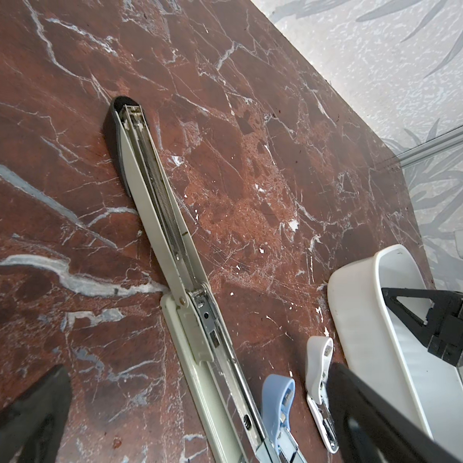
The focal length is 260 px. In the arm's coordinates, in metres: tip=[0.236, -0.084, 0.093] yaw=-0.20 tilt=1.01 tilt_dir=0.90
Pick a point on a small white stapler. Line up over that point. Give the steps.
Small white stapler: pixel (318, 361)
Where the gripper would land: (111, 366)
Offset right in the image ≈ 0.170 m
Offset up in the image ≈ -0.003 m
Image right, in the arm's axes = (cos(yaw), sin(yaw)) = (cos(-0.20), sin(-0.20)) = (0.980, -0.199)
Image up, in the arm's axes = (-sin(yaw), cos(yaw)) = (0.199, 0.980)
Move = offset right · image right + offset up · image up = 0.170 · (0.980, -0.199) + (-0.003) · (0.199, 0.980) = (0.166, -0.037) m
Target = tip + move = (0.236, -0.084) + (0.166, -0.037) = (0.402, -0.121) m
Length of the move = √(0.166² + (-0.037)²) = 0.170 m
Lined up to begin with (within 0.02 m)? 0.170 ≥ 0.02, so no
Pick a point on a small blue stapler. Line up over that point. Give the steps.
Small blue stapler: pixel (277, 400)
Where the gripper would land: (111, 366)
Offset right in the image ≈ 0.102 m
Offset up in the image ≈ -0.023 m
Image right, in the arm's axes = (cos(yaw), sin(yaw)) = (cos(-0.20), sin(-0.20)) = (0.980, -0.199)
Image up, in the arm's axes = (-sin(yaw), cos(yaw)) = (0.199, 0.980)
Move = offset right · image right + offset up · image up = 0.102 · (0.980, -0.199) + (-0.023) · (0.199, 0.980) = (0.095, -0.043) m
Target = tip + move = (0.236, -0.084) + (0.095, -0.043) = (0.331, -0.127) m
Length of the move = √(0.095² + (-0.043)²) = 0.104 m
Lined up to begin with (within 0.02 m)? 0.104 ≥ 0.02, so no
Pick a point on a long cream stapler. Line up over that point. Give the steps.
Long cream stapler: pixel (169, 224)
Where the gripper would land: (111, 366)
Offset right in the image ≈ 0.023 m
Offset up in the image ≈ 0.085 m
Image right, in the arm's axes = (cos(yaw), sin(yaw)) = (cos(-0.20), sin(-0.20)) = (0.980, -0.199)
Image up, in the arm's axes = (-sin(yaw), cos(yaw)) = (0.199, 0.980)
Move = offset right · image right + offset up · image up = 0.023 · (0.980, -0.199) + 0.085 · (0.199, 0.980) = (0.039, 0.079) m
Target = tip + move = (0.236, -0.084) + (0.039, 0.079) = (0.275, -0.005) m
Length of the move = √(0.039² + 0.079²) = 0.088 m
Lined up to begin with (within 0.02 m)? 0.088 ≥ 0.02, so no
